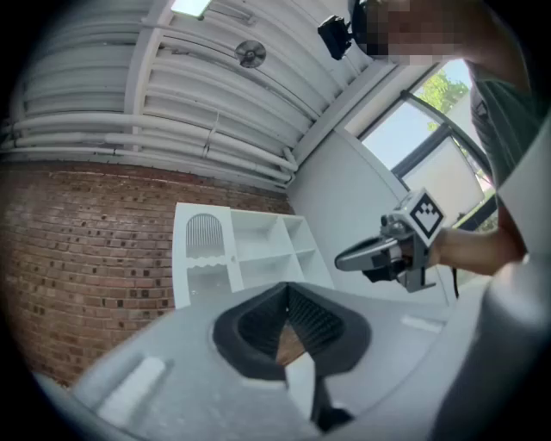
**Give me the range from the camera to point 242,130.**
Approximately 1.22 meters

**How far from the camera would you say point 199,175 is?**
Approximately 1.14 meters

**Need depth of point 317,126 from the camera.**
Approximately 1.33 meters

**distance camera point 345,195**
Approximately 1.20 meters

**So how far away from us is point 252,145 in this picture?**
Approximately 1.41 meters

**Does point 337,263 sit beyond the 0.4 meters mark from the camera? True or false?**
False

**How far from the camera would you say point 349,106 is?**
Approximately 1.07 meters

